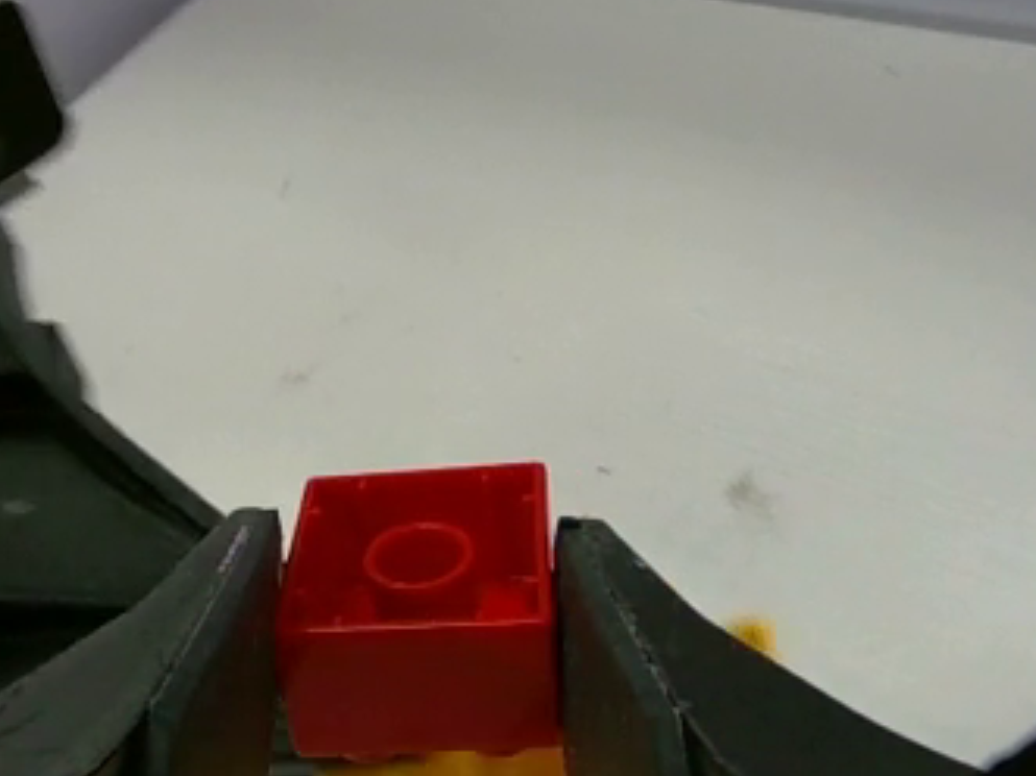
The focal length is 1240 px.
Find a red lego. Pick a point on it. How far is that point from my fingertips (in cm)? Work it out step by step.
Where the fingertips would meet: at (415, 543), depth ~ 14.9 cm
Red lego: at (414, 611), depth ~ 14.0 cm
Ahead = object depth - fingertip depth = 14.0 - 14.9 = -0.9 cm
Right of the fingertips ~ 0.0 cm
Down from the fingertips ~ 0.7 cm
Total distance = sqrt(ahead**2 + right**2 + down**2) = sqrt((-0.9)**2 + 0.0**2 + 0.7**2) = 1.1 cm
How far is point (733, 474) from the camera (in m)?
0.422
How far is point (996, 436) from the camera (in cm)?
40.2
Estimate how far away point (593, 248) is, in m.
0.518
